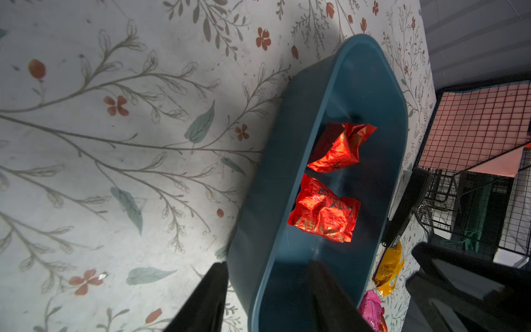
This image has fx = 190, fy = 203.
1. How far is the red sachet at pixel (x=323, y=215) from where the fingertips are?
(A) 11.9 centimeters
(B) 21.1 centimeters
(A)
